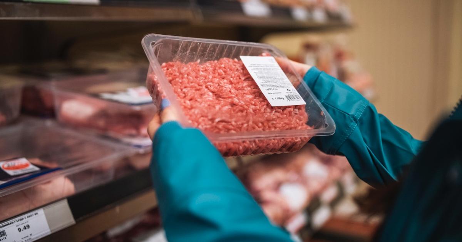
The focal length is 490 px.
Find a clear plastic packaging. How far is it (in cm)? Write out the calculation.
Position in the image: (225, 115)
Endpoints: (141, 43), (332, 133)
Size in pixels = √((332 − 141)² + (133 − 43)²) = 211 px
Physical size ≈ 22.6 cm
Depth = focal length × physical size / size in pixels = 490 × 22.6 / 211 = 52.5 cm
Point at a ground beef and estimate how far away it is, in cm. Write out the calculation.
Position in the image: (232, 105)
Endpoints: (161, 67), (303, 144)
Size in pixels = √((303 − 161)² + (144 − 67)²) = 162 px
Physical size ≈ 17.1 cm
Depth = focal length × physical size / size in pixels = 490 × 17.1 / 162 = 51.7 cm
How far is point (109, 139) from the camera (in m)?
0.745
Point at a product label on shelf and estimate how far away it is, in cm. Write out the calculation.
Position in the image: (272, 81)
Endpoints: (248, 56), (295, 104)
Size in pixels = √((295 − 248)² + (104 − 56)²) = 67 px
Physical size ≈ 7.8 cm
Depth = focal length × physical size / size in pixels = 490 × 7.8 / 67 = 57.0 cm
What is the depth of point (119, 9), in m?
0.690
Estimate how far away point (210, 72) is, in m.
0.550
